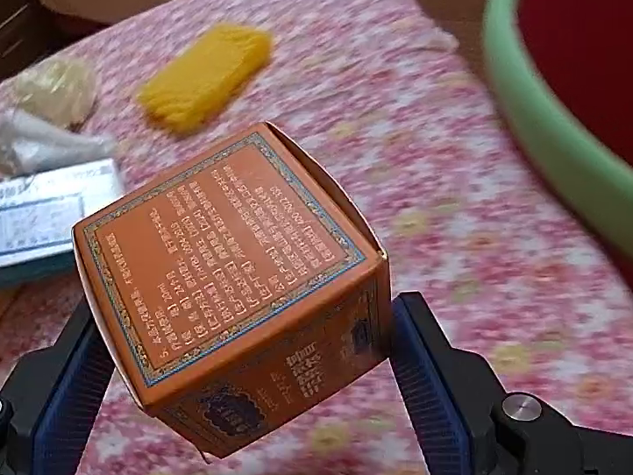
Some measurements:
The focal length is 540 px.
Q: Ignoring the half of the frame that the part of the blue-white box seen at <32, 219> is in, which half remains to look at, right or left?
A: right
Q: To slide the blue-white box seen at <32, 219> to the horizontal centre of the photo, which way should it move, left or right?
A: right
